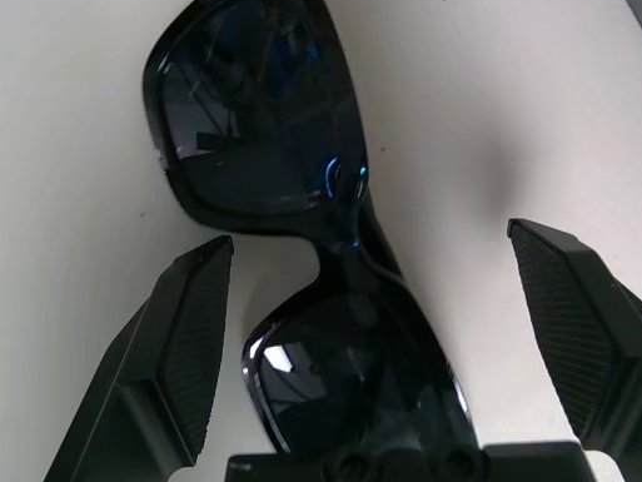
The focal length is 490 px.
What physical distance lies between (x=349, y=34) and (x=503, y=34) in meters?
0.045

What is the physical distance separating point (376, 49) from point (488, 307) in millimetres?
80

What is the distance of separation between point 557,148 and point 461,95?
32 mm

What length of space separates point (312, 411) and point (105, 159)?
85mm

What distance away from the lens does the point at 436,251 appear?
0.456ft

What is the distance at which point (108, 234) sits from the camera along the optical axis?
5.22 inches

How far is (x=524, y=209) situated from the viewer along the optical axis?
0.140m

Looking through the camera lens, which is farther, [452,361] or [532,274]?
[452,361]

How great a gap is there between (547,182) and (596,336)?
0.225 feet

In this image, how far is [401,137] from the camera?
0.448 ft

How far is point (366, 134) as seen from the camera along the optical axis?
0.445 ft

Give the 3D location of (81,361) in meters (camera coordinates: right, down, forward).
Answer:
(-0.064, 0.032, 0.134)

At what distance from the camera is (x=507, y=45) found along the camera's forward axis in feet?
0.449

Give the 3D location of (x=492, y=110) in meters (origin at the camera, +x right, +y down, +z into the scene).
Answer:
(0.049, -0.037, 0.138)

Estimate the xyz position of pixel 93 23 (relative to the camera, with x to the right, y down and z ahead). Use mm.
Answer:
(-61, -58, 129)

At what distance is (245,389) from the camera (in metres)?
0.137

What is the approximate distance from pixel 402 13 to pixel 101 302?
114mm

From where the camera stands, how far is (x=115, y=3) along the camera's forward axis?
129 mm

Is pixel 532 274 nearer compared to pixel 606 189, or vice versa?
pixel 532 274

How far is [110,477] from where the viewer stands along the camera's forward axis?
72 millimetres
